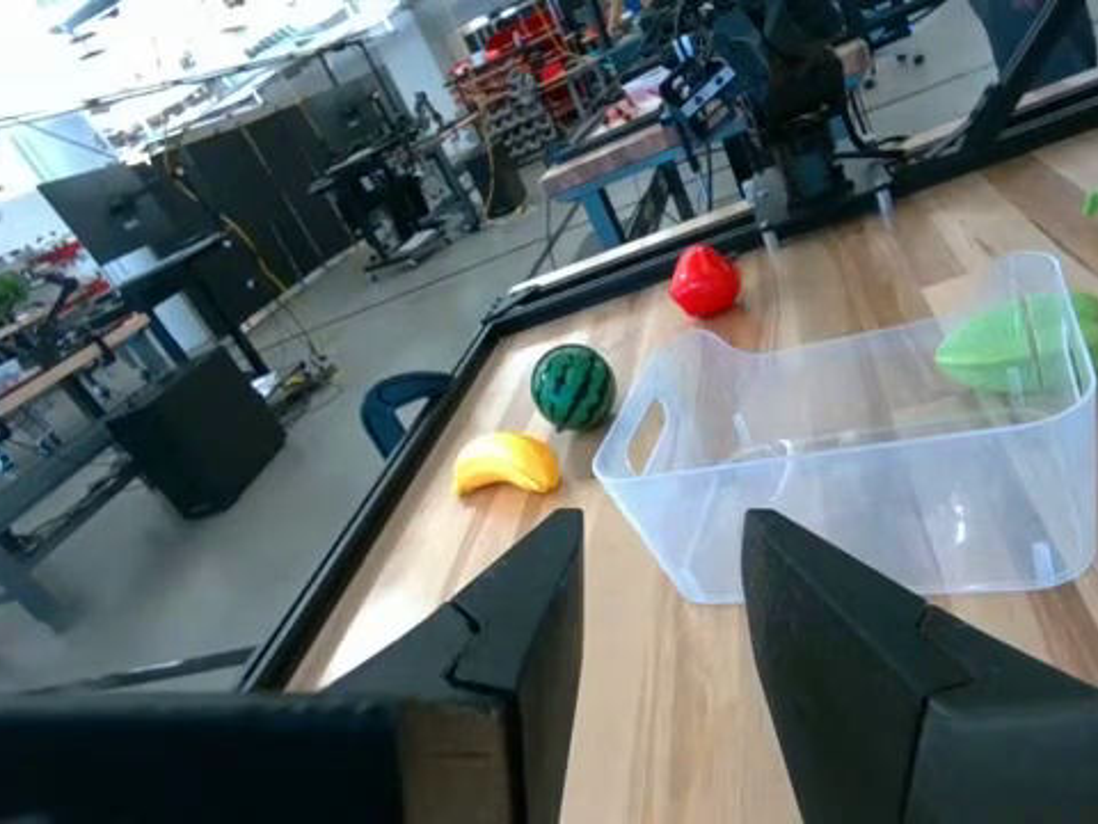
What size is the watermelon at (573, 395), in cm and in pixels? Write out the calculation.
Real size ≈ 6.1 cm
Edges: (573, 344), (573, 429)
Apparent size = 429 - 344 = 85 px
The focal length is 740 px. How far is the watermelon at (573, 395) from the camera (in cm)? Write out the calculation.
Distance = focal length * real size / apparent size = 740 * 6.1 / 85 = 53.1 cm
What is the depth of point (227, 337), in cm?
403.9
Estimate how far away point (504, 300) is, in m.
0.860
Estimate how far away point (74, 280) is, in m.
3.236
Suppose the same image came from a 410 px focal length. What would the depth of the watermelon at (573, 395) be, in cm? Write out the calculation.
Distance = focal length * real size / apparent size = 410 * 6.1 / 85 = 29.4 cm
